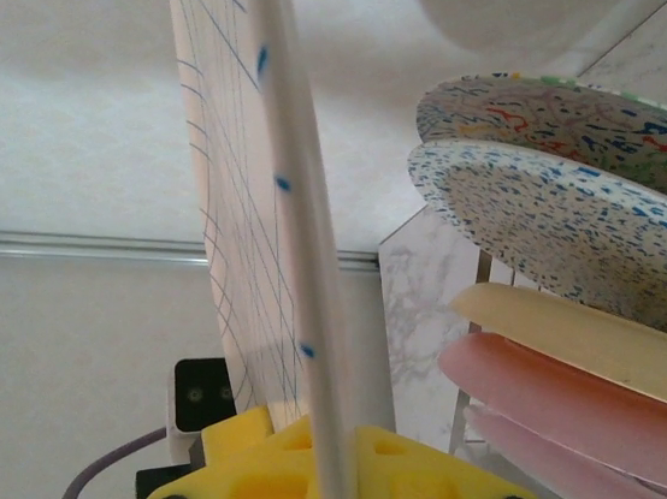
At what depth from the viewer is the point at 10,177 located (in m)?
0.565

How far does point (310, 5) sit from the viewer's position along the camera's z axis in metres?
0.357

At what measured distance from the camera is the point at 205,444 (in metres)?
0.189

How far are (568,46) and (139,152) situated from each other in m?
0.444

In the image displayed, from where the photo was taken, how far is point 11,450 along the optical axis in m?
0.666

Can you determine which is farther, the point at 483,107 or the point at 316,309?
the point at 483,107

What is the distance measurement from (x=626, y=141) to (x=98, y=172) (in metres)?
0.543

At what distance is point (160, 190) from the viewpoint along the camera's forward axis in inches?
24.57

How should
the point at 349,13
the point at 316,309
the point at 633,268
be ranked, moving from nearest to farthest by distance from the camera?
the point at 316,309, the point at 633,268, the point at 349,13

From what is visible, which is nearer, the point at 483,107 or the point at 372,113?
the point at 483,107

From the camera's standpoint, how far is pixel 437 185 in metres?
0.330

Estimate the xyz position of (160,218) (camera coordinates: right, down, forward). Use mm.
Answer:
(-257, -46, 712)

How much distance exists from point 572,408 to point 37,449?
73.8 cm

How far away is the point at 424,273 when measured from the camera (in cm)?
72.3

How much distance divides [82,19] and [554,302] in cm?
37.5

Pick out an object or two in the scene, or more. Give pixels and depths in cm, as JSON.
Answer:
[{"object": "speckled plate", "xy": [585, 213], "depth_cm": 23.5}]

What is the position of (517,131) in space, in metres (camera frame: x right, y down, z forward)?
(0.100, -0.064, 0.257)

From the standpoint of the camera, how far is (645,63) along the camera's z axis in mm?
393
